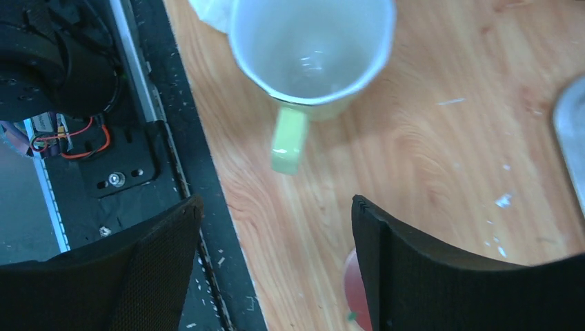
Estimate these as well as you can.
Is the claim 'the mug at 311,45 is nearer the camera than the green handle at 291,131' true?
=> No.
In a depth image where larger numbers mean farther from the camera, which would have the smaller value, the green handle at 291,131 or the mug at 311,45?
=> The green handle.
